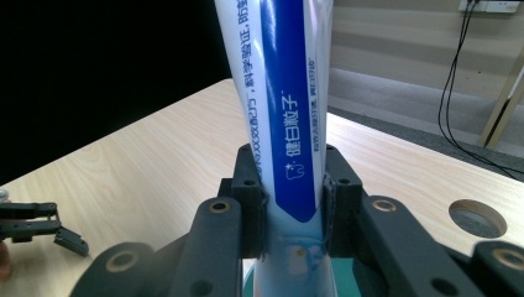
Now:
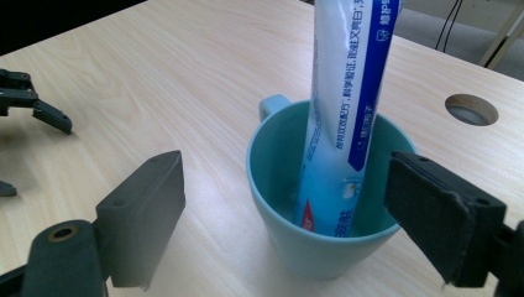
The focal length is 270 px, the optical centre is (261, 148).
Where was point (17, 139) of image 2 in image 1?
[36, 263]
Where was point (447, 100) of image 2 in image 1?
[451, 207]
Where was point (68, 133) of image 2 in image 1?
[84, 255]
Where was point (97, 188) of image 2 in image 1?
out of view
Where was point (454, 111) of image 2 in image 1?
[460, 216]
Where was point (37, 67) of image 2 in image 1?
[63, 181]
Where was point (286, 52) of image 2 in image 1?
hidden
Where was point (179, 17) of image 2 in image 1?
[191, 124]
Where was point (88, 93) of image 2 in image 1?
[105, 208]
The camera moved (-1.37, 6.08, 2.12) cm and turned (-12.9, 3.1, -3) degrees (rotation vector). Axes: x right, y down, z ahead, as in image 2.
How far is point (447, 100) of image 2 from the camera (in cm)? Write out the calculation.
In image 1: (451, 207)
Lens distortion: small
Corrected for the turn = (451, 207) rotated by (12.9, -3.1, 3) degrees = (424, 153)
Disparity in y = 153 - 100 = 53 px
Pixels from centre = 153 - 148 = 5 px
Depth = (focal length * move down - pixels from centre * move ahead) / disparity = (270 * 6.08 - 5 * 2.12) / 53 = (1641.6 - 10.6) / 53 = 1631 / 53 = 30.8 cm
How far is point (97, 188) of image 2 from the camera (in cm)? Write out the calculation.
In image 1: out of view, so can't triangulate
Estimated depth ≈ 25.3 cm
